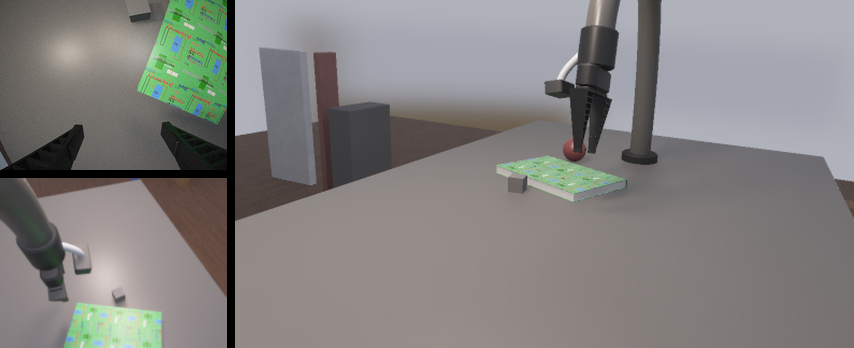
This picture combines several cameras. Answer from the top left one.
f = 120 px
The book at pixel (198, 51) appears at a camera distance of 14.1 centimetres.
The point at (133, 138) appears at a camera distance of 20.9 centimetres.
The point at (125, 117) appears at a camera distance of 20.4 centimetres.
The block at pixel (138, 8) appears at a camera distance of 13.8 centimetres.
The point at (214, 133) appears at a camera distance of 17.0 centimetres.
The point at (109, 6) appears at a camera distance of 17.3 centimetres.
